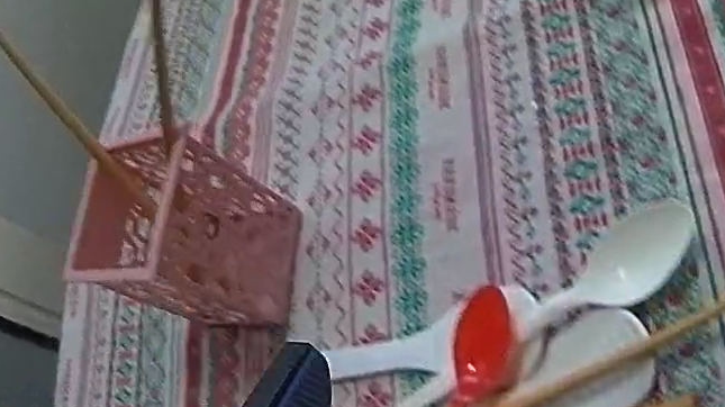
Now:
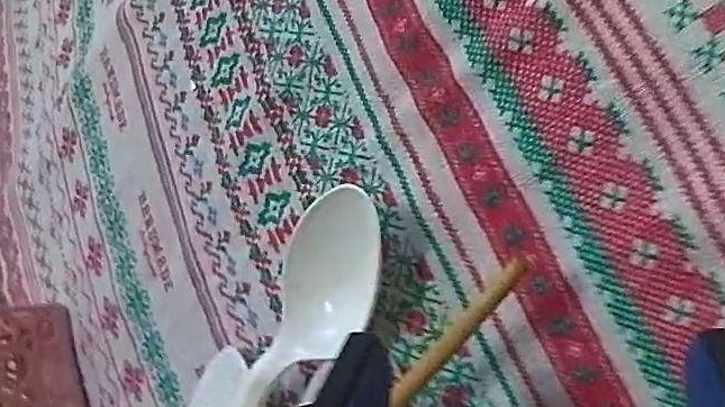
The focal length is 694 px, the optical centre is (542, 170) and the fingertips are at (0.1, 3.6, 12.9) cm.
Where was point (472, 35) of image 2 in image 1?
out of view
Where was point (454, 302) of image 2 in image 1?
[709, 294]
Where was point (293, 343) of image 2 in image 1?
[585, 290]
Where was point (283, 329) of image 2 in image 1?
[579, 279]
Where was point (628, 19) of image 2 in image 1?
out of view
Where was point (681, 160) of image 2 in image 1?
out of view
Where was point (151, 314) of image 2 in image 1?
[420, 244]
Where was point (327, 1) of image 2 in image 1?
[671, 96]
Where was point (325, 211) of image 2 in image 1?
[647, 215]
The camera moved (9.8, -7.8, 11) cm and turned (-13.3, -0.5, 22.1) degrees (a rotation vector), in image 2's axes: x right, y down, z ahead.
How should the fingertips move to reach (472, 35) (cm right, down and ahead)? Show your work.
In image 1: out of view, so can't triangulate
Estimated depth: about 17.8 cm
Right of the camera = (x - centre x) * depth / focal length = (472 - 542) * 17.8 / 694 = -1.8 cm
Down from the camera = (y - centre y) * depth / focal length = (35 - 170) * 17.8 / 694 = -3.5 cm
Offset = (right, down, depth) - fingertips = (-1.8, -3.5, 17.8) - (0.1, 3.6, 12.9) = (-1.9, -7.1, 4.9) cm
Is that point where the fingertips would close? no
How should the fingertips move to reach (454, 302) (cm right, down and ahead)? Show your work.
In image 1: (709, 294)
Lens distortion: small
Corrected for the turn = (709, 294) rotated by (13.3, 0.5, -22.1) degrees = (718, 63)
Shift in x = 718 - 454 = 264 px
Pixels from centre = 718 - 542 = 176 px
Depth = (focal length * move right - pixels from centre * move ahead) / shift = (694 * 9.8 - 176 * 11) / 264 = (6801.2 - 1936) / 264 = 4865.2 / 264 = 18.4 cm
Right of the camera = (x - centre x) * depth / focal length = (454 - 542) * 18.4 / 694 = -2.3 cm
Down from the camera = (y - centre y) * depth / focal length = (302 - 170) * 18.4 / 694 = 3.5 cm
Offset = (right, down, depth) - fingertips = (-2.3, 3.5, 18.4) - (0.1, 3.6, 12.9) = (-2.4, -0.1, 5.5) cm
Is that point where the fingertips would close? no
